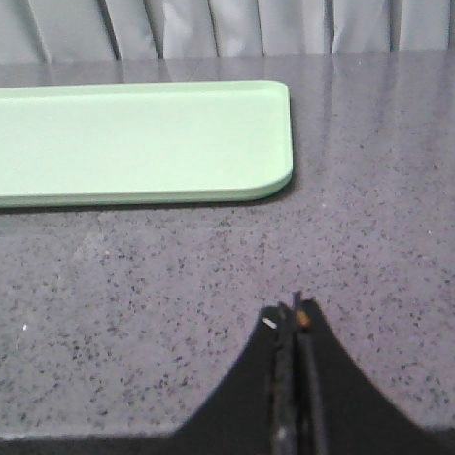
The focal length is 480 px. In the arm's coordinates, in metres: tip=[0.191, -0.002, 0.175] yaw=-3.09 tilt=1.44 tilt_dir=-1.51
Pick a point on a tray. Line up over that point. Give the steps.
Tray: at (28, 144)
Going straight down, the gripper lands: below the image
Gap right in the image: about -0.228 m
Gap up in the image: about 0.304 m
Image right, in the arm's axes = (cos(yaw), sin(yaw)) = (cos(-3.09), sin(-3.09)) = (-0.999, -0.052)
Image up, in the arm's axes = (-sin(yaw), cos(yaw)) = (0.052, -0.999)
Move = gap right * image right + gap up * image up = -0.228 * (-0.999, -0.052) + 0.304 * (0.052, -0.999) = (0.244, -0.292) m
Goal = tip + move = (0.191, -0.002) + (0.244, -0.292) = (0.435, -0.294) m
Distance to move = sqrt(0.244^2 + (-0.292)^2) = 0.381 m
Lined up to begin with (within 0.02 m)? 0.381 >= 0.02, so no
